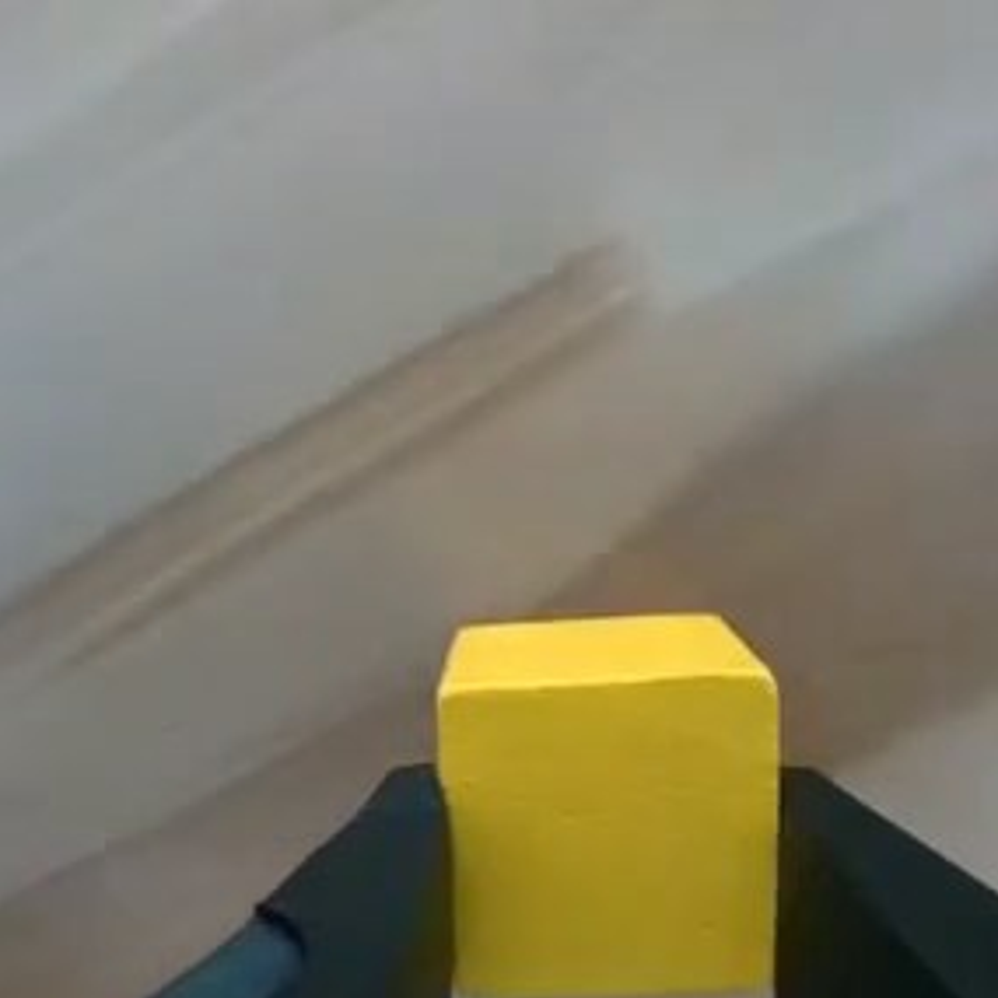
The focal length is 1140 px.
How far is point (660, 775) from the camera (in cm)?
9.6
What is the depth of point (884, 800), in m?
0.137
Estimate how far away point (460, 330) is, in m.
0.125
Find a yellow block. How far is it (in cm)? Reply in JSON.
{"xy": [604, 712], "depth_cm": 9.6}
